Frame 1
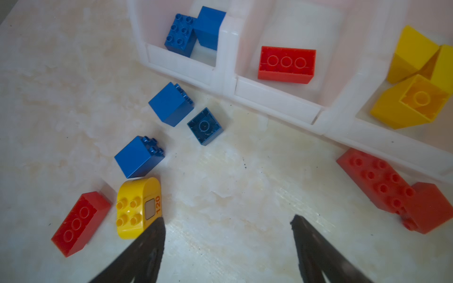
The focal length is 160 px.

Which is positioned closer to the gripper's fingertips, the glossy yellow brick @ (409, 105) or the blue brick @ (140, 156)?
the blue brick

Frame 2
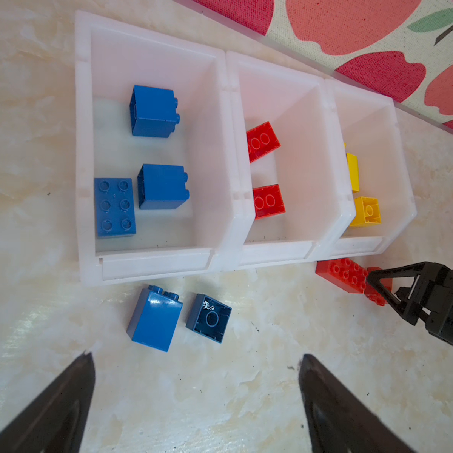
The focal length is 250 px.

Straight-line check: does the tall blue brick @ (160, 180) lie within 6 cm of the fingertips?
no

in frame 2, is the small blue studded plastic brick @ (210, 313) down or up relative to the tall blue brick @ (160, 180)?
down

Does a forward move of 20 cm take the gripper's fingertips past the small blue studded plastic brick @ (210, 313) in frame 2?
yes

